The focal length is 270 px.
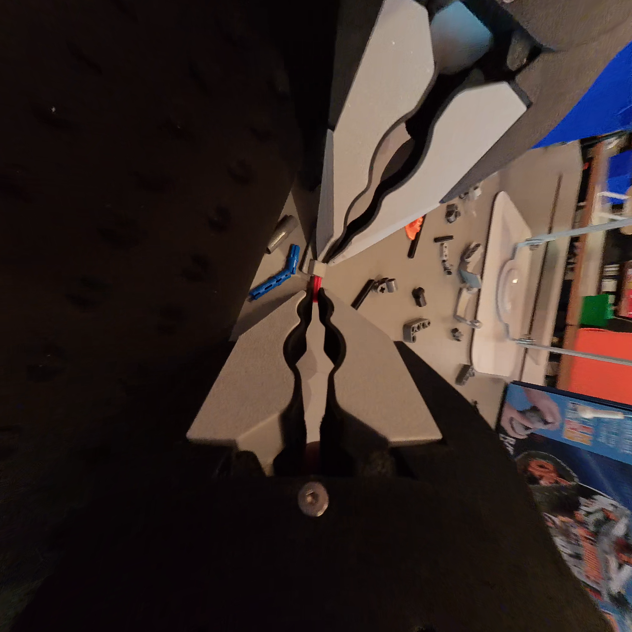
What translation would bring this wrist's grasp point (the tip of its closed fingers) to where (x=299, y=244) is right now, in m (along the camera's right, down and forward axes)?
(-0.010, -0.026, -0.003)

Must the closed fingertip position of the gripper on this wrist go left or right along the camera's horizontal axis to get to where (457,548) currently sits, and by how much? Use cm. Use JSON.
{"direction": "right", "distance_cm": 2.3}

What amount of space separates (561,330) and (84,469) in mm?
2111

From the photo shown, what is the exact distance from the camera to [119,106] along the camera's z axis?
8.1 cm

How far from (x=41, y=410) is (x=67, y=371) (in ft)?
0.038

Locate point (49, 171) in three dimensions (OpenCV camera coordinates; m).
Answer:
(-0.073, -0.039, 0.072)

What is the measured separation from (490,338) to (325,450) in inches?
11.20

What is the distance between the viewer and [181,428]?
0.215 feet

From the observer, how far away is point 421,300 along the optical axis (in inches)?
8.74

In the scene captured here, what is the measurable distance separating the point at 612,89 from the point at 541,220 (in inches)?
9.20

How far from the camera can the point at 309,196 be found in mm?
152

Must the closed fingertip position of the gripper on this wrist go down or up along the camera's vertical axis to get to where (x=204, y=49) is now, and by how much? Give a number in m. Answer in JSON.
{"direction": "up", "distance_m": 0.080}

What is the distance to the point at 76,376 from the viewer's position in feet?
0.257

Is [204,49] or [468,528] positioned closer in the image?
[468,528]

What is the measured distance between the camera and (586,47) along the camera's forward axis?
3.41 inches

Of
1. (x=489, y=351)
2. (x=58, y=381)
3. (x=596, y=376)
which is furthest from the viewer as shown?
(x=596, y=376)

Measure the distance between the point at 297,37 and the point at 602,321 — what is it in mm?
2005

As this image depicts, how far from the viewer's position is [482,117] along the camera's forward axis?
0.328ft

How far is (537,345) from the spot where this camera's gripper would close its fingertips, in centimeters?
35.4

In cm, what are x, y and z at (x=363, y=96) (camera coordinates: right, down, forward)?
(1.7, -8.1, 9.8)

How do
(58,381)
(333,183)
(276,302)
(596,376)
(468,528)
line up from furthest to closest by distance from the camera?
1. (596,376)
2. (276,302)
3. (333,183)
4. (58,381)
5. (468,528)

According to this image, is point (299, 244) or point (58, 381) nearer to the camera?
point (58, 381)

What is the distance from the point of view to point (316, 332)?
16.2 cm

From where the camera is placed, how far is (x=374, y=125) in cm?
10.3

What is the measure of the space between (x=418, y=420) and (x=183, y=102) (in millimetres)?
125

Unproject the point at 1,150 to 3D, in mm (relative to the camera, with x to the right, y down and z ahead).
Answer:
(-79, -42, 67)
